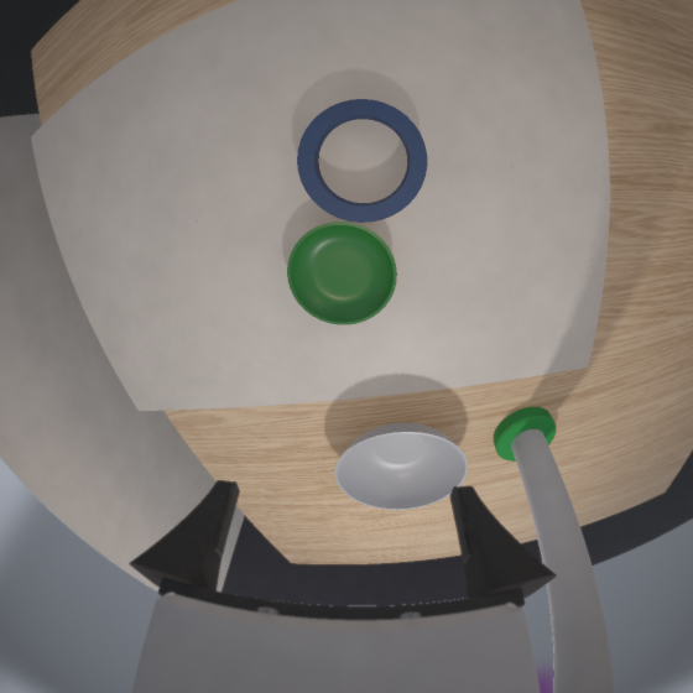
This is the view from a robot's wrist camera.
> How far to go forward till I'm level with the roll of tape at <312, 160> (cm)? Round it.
21 cm from the fingertips.
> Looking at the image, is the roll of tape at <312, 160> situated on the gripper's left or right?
left
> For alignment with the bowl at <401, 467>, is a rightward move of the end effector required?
yes
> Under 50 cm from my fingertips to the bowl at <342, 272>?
yes
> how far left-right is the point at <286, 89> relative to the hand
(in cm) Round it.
About 6 cm left, I think.
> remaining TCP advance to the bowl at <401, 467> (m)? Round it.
About 0.22 m along the axis.
